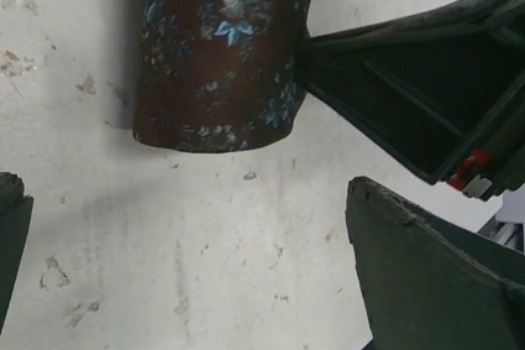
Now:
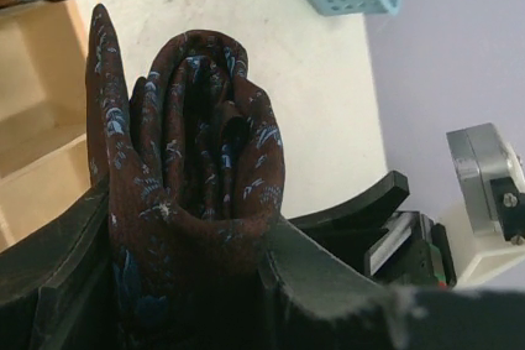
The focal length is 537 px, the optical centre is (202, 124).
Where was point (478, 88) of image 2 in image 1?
out of view
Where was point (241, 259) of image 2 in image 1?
on the gripper
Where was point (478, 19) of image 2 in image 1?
out of view
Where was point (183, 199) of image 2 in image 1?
on the gripper
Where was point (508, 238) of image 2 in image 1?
moved
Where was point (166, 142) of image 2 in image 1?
moved
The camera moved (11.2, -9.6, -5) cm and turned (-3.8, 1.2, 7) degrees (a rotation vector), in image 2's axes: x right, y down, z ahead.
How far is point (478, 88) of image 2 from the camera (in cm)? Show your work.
In image 1: out of view, so can't triangulate
Depth ≈ 67.5 cm
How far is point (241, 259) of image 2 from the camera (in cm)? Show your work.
In image 1: it moves with the camera, so can't triangulate
Depth ≈ 8.6 cm
